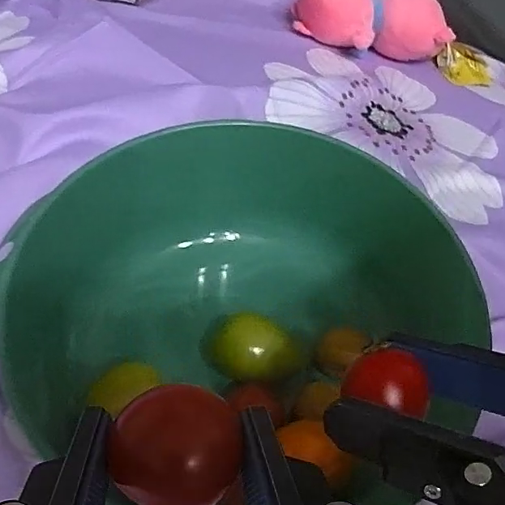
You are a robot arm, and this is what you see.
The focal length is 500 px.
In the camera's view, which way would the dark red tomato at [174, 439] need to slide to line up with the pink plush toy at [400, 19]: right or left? Right
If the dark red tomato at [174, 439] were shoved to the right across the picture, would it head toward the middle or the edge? The middle
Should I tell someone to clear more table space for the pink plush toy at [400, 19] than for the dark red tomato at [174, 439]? Yes
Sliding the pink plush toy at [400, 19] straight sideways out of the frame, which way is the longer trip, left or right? Left
